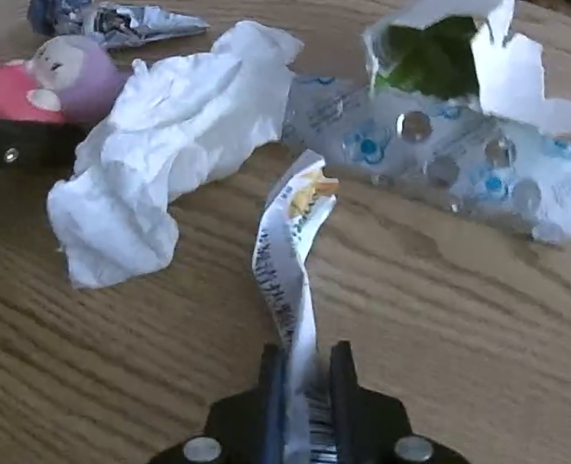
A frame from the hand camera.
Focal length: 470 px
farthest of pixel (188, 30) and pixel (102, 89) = Pixel (188, 30)
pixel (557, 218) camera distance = 0.137 m
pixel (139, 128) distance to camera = 0.151 m
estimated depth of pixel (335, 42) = 0.230 m
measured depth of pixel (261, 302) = 0.144 m
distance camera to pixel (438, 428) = 0.116 m
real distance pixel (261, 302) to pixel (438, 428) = 0.065 m
